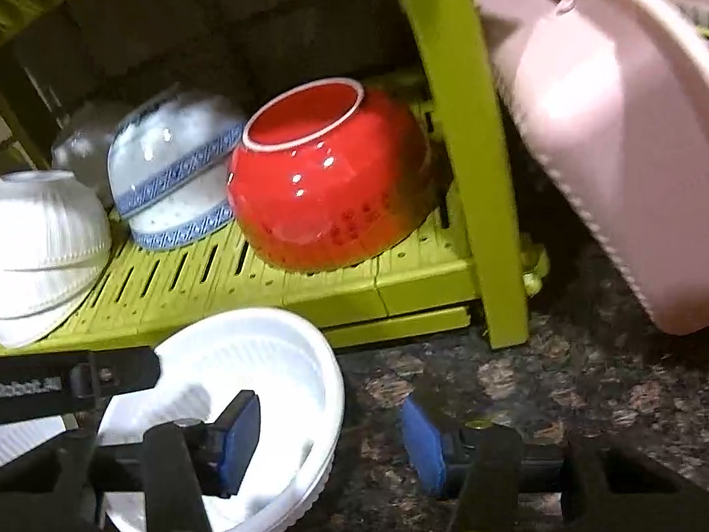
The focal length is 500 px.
(1) From the viewpoint of someone looking out from the camera, is the white bowl located at (38, 218) on their left or right?
Solution: left
(2) A puck slides from the white bowl located at (38, 218) horizontally toward the left border of the image. Will it go over the image's central vertical line?
Solution: no
